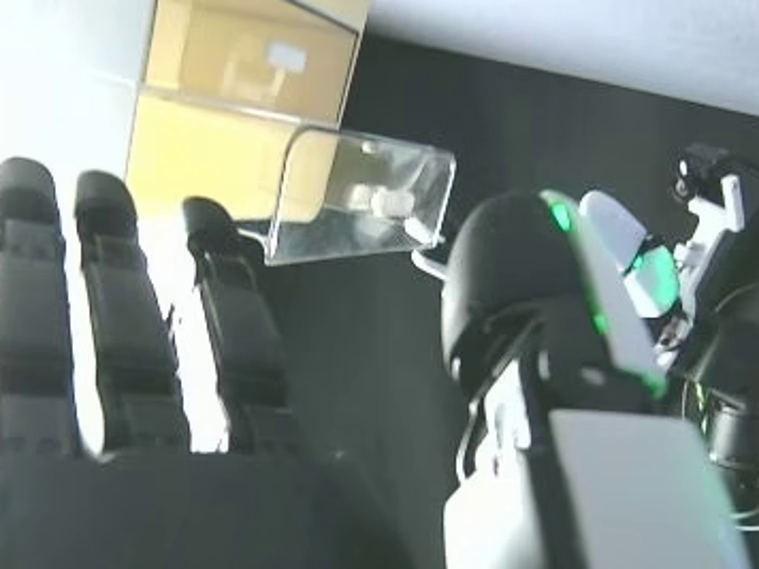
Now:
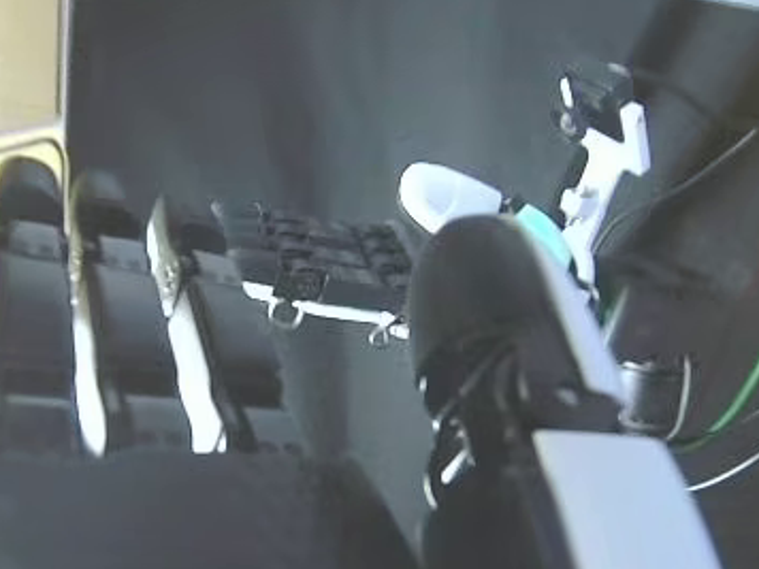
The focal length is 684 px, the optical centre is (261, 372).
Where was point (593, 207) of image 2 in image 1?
[699, 258]
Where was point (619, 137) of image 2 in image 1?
[721, 203]
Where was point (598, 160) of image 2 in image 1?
[705, 222]
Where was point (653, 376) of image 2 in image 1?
[746, 419]
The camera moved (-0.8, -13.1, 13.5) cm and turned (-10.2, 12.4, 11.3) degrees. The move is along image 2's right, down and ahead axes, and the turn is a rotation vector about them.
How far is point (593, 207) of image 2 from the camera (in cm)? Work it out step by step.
Same point in image 1: (699, 258)
Lens distortion: too large to triangulate
Estimated depth ≈ 39.7 cm
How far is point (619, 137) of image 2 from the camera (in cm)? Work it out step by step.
Same point in image 1: (721, 203)
Lens distortion: too large to triangulate
Estimated depth ≈ 36.5 cm
